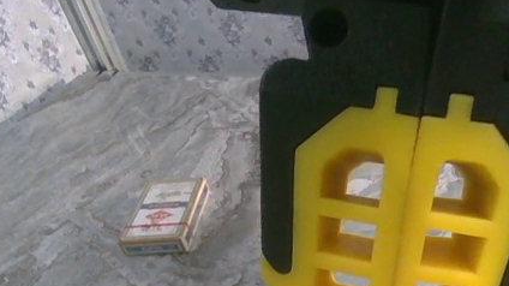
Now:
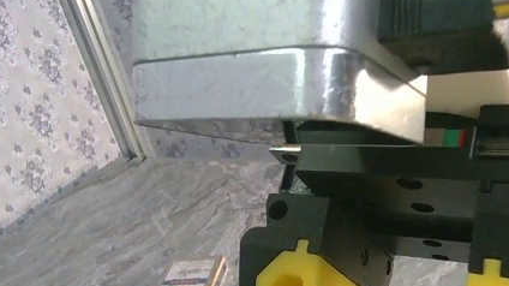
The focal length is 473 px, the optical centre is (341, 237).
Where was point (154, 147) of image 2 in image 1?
[125, 59]
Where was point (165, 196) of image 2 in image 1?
[139, 113]
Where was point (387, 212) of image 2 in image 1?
moved
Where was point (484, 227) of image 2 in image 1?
moved
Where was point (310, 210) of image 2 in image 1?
moved
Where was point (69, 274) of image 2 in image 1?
[41, 197]
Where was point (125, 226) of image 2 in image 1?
[98, 146]
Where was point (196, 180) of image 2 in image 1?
[172, 97]
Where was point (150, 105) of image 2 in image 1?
moved
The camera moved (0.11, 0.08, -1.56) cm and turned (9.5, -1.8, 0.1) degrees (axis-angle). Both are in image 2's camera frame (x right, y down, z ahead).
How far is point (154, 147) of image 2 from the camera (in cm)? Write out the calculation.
Same point in image 1: (125, 59)
Lens distortion: small
Corrected for the turn = (125, 59) rotated by (-9.5, 1.8, -0.1) degrees = (152, 146)
Disparity in x = 152 - 154 = -2 px, too small to triangulate
Depth: about 87.6 cm
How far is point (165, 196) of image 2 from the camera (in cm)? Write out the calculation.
Same point in image 1: (139, 113)
Lens distortion: small
Corrected for the turn = (139, 113) rotated by (-9.5, 1.8, -0.1) degrees = (162, 195)
Disparity in x = 162 - 165 = -3 px, too small to triangulate
Depth: about 66.0 cm
